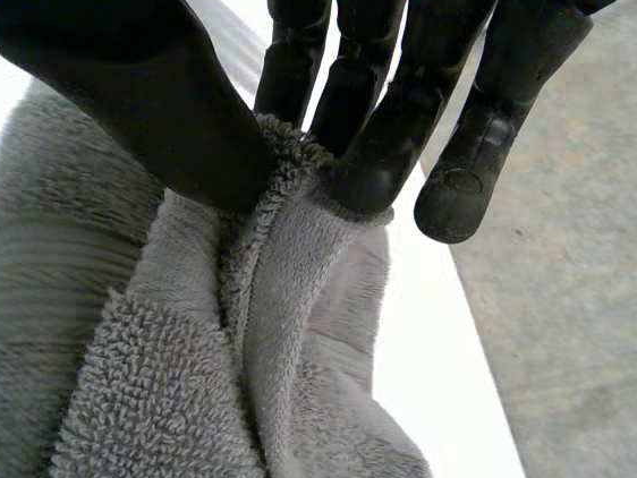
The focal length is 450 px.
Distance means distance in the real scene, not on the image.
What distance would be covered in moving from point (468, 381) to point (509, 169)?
0.336 m

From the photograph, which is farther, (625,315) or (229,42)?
(625,315)

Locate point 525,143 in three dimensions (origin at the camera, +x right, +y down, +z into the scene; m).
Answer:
(0.308, -0.143, 0.671)

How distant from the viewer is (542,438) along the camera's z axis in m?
0.546

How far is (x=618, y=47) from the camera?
2.081 ft

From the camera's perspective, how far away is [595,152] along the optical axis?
610 millimetres

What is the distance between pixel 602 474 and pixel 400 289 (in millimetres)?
333

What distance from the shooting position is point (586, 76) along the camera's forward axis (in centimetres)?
64.7

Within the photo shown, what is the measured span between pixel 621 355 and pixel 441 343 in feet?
0.773

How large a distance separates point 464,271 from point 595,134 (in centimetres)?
25.7

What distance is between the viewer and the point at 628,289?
0.542 meters

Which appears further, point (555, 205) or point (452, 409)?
point (555, 205)

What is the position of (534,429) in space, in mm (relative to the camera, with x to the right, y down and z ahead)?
(267, 237, 554)

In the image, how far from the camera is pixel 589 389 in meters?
0.534

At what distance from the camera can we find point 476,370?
54.7 cm

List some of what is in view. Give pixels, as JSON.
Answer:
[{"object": "towel", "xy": [177, 403]}]

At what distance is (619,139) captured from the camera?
1.960 ft
